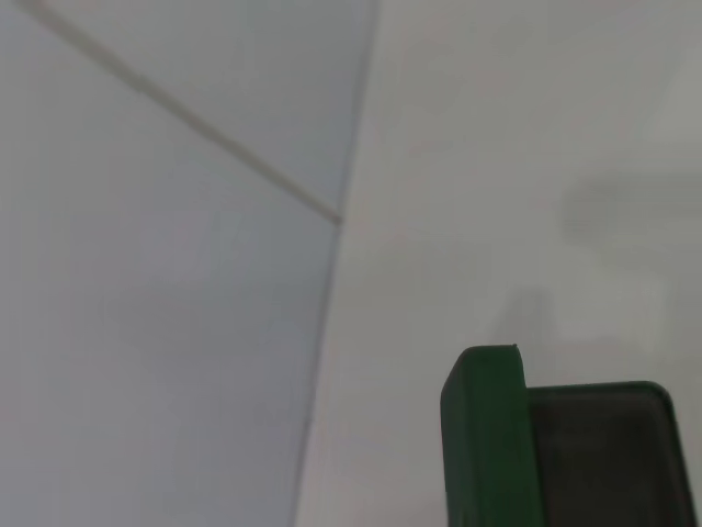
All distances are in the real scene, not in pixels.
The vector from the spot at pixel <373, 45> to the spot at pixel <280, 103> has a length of 14 cm.
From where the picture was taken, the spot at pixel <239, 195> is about 42 cm away.
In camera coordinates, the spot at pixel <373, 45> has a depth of 56 cm.
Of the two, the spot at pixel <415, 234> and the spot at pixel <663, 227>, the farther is the spot at pixel <415, 234>.
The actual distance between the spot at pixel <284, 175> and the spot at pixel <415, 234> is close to 10 cm.
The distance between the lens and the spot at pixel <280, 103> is 46 cm.
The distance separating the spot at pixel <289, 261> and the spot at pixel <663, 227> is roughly 23 cm.
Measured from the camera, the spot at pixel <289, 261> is 45 cm away.
